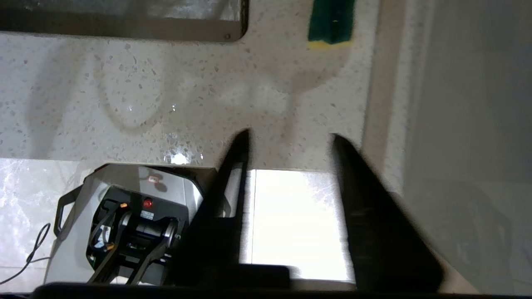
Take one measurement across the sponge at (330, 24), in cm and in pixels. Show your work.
Actual size ≈ 3.3 cm
Opposite edges: (309, 24), (353, 24)
Size in pixels = 353 − 309 = 44 px
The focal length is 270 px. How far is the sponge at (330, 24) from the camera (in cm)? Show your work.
Distance = focal length × actual size / size in pixels = 270 × 3.3 / 44 = 20.2 cm
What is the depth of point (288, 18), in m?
0.217
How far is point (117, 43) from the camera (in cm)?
21.5
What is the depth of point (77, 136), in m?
0.225
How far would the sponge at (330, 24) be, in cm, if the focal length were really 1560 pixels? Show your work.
Distance = focal length × actual size / size in pixels = 1560 × 3.3 / 44 = 117.0 cm
